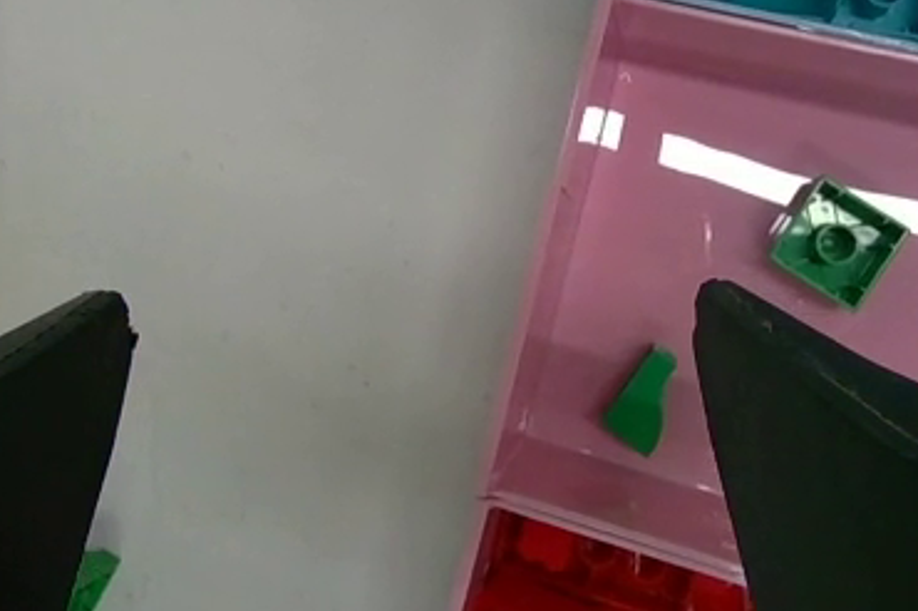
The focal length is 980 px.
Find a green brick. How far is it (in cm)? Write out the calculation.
Pixel: (839, 242)
Endpoints: (792, 213), (882, 271)
Span in the image = √((882 - 792)² + (271 - 213)²) = 107 px
Physical span ≈ 3.3 cm
Distance from the camera = focal length · physical span / span in the image = 980 · 3.3 / 107 = 30.2 cm
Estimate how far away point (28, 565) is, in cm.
11.2
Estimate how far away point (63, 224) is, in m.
0.391
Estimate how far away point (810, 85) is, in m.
0.318
